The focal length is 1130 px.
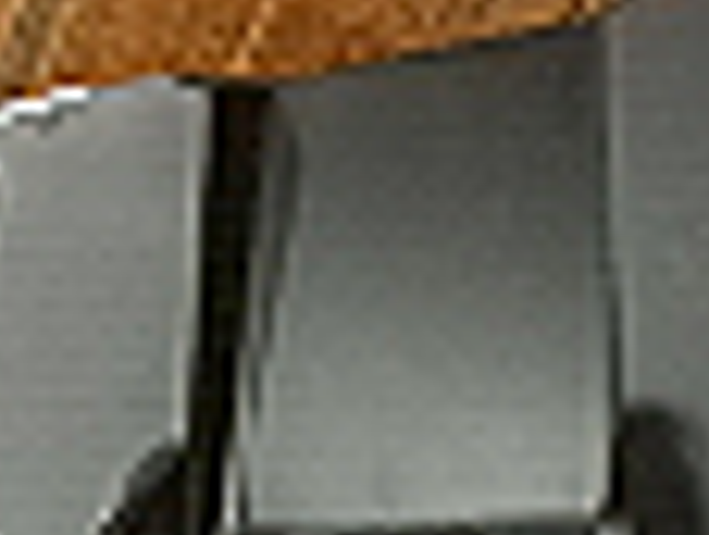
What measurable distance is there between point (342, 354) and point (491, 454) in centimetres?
9.0

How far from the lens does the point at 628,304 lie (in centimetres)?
41.8

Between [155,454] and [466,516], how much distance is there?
0.460 ft

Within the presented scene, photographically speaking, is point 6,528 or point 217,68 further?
point 217,68

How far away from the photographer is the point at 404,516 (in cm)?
46.6

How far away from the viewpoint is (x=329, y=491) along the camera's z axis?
48.8 centimetres

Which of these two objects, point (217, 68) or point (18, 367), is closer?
point (18, 367)

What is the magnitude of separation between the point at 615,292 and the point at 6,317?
29.9 cm

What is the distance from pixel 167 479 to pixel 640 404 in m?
0.206

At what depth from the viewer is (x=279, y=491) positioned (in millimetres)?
500

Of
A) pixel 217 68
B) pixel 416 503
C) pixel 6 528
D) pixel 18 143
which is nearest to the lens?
pixel 416 503

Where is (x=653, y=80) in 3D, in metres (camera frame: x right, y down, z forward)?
(0.118, -0.073, 0.441)

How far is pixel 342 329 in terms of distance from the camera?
0.513 m

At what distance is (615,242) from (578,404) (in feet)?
0.221

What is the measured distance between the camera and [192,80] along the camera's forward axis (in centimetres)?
57.2

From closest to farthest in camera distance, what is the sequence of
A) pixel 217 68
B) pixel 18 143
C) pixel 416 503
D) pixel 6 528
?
pixel 416 503 < pixel 6 528 < pixel 18 143 < pixel 217 68

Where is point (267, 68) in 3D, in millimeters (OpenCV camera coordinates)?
(-61, -146, 867)

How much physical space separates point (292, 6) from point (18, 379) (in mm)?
418

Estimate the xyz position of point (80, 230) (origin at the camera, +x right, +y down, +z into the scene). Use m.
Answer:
(-0.127, -0.016, 0.558)

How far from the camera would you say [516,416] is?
1.495ft

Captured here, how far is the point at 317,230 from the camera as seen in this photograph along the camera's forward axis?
1.772 feet

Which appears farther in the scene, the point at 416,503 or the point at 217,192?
the point at 217,192

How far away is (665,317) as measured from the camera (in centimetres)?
41.0
